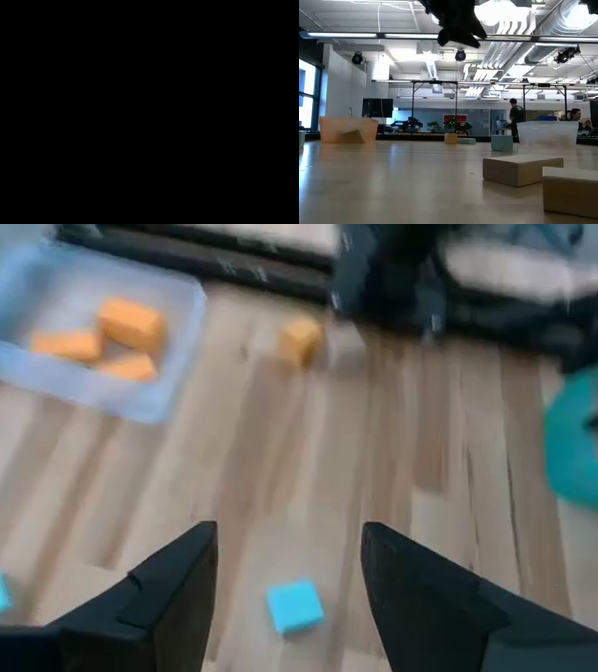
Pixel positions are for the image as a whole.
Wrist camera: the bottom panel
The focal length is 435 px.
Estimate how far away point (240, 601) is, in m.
0.33
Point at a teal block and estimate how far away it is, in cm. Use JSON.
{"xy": [295, 606], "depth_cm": 29.8}
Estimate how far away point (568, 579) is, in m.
0.35
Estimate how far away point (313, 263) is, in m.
0.50
